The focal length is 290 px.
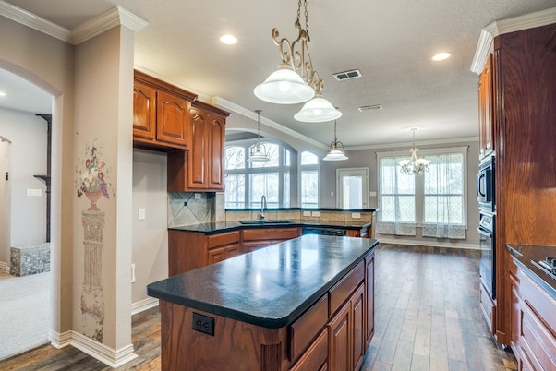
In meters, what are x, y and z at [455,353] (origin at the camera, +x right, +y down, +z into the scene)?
(1.44, 1.37, 2.37)

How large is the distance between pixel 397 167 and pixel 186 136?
20.2ft

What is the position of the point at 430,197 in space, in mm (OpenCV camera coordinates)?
(3784, 312, 7289)

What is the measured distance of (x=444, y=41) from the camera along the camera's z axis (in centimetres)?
263

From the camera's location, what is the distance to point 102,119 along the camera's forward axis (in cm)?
230

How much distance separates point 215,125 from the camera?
149 inches

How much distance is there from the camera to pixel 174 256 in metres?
3.51

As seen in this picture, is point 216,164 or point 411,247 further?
point 411,247

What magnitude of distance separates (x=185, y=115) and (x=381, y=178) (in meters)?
6.10

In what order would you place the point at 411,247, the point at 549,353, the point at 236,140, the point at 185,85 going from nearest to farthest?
the point at 549,353
the point at 185,85
the point at 411,247
the point at 236,140

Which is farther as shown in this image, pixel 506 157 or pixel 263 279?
pixel 506 157

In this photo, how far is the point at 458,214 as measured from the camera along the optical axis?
7029 mm

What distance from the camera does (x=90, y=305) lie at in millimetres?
2333

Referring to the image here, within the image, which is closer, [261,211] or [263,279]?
[263,279]

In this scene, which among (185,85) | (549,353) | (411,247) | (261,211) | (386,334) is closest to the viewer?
(549,353)

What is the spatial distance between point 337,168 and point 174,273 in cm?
595

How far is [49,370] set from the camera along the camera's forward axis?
2.07 meters

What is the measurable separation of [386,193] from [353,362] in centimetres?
656

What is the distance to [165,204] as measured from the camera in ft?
11.6

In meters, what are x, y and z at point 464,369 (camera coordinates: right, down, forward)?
(1.37, 1.36, 2.16)

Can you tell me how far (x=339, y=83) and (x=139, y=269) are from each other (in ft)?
10.4

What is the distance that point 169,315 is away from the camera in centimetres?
123

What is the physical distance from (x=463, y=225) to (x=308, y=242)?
240 inches
